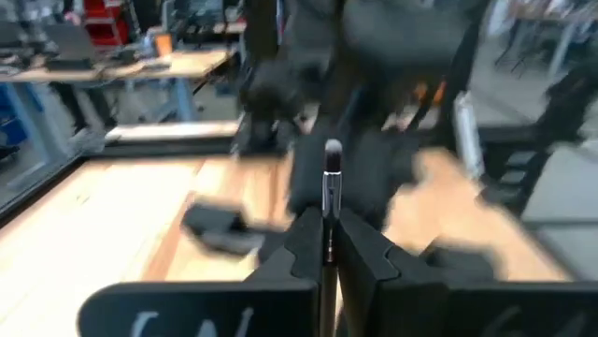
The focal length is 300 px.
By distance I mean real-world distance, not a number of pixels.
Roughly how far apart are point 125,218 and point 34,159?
2855mm

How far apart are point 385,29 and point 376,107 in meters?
0.040

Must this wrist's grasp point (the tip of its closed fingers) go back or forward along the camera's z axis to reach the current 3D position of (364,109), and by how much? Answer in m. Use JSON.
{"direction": "forward", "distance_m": 0.062}

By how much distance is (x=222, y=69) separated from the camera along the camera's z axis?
191.7 cm

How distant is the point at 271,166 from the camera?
0.560 m

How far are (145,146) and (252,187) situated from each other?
0.285 m

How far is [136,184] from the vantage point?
0.522m

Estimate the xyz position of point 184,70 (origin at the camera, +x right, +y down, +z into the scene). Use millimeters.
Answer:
(-652, -561, 1681)

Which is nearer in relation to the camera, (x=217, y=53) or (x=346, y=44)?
(x=346, y=44)

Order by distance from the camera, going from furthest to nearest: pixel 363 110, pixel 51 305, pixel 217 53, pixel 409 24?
1. pixel 217 53
2. pixel 51 305
3. pixel 363 110
4. pixel 409 24

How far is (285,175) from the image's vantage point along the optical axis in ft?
1.745

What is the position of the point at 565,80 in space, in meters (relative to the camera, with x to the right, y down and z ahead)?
(0.498, -0.172, 0.565)

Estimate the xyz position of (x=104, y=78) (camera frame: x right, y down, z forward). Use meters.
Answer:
(-1.107, -0.522, 1.683)

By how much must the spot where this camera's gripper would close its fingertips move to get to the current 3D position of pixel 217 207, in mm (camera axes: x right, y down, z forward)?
(-60, 2, 71)

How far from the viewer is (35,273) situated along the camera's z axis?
356 millimetres

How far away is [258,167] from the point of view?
55.9 centimetres

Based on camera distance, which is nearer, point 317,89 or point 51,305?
point 317,89

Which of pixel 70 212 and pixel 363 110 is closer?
pixel 363 110

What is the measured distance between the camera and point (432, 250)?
0.544 feet

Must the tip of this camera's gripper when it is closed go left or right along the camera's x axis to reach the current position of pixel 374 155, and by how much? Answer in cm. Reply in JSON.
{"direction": "right", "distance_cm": 2.5}

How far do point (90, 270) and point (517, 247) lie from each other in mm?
516

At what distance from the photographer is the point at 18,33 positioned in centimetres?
206.3

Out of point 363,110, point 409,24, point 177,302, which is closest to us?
point 177,302

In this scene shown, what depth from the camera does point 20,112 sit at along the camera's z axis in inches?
87.06

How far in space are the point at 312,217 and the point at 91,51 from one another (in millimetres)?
2314

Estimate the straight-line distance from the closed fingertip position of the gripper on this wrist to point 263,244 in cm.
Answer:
7.2

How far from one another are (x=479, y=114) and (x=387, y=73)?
3.022 metres
